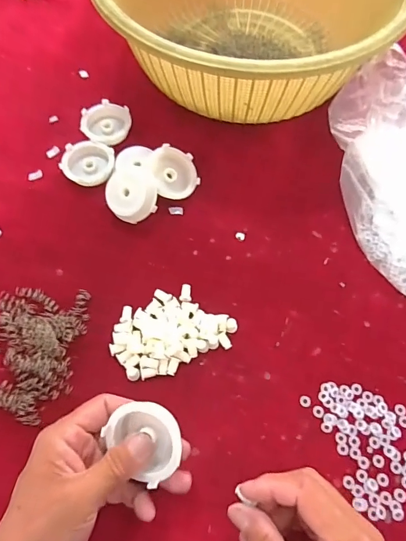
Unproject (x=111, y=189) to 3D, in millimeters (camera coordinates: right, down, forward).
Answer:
(-97, -85, 406)

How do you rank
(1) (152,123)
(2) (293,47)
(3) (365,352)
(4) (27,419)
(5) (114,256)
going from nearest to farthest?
(4) (27,419), (3) (365,352), (5) (114,256), (1) (152,123), (2) (293,47)

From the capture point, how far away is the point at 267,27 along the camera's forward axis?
1.807 ft

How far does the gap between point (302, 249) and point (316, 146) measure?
0.133 m

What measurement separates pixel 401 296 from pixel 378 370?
0.264ft

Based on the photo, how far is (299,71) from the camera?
0.346 m

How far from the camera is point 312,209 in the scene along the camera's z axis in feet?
1.415

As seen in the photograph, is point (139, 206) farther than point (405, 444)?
Yes

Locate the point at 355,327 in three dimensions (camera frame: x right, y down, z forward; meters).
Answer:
(0.150, 0.056, 0.380)

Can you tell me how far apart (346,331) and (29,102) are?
474 millimetres

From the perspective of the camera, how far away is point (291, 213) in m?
0.432

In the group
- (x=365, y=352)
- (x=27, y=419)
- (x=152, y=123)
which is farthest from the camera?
(x=152, y=123)

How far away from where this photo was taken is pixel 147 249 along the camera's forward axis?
413mm

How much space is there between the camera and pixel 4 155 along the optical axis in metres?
0.462

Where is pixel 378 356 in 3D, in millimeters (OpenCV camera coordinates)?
(167, 82, 368)

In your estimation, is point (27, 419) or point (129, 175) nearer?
point (27, 419)

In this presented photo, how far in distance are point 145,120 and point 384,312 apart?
0.347 metres

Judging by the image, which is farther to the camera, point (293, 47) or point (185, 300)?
point (293, 47)

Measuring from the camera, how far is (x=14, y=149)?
466mm

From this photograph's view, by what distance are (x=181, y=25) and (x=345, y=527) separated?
1.987ft

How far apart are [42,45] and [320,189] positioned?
1.425 ft

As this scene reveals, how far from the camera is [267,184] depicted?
0.445 meters

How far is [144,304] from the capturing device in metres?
0.379
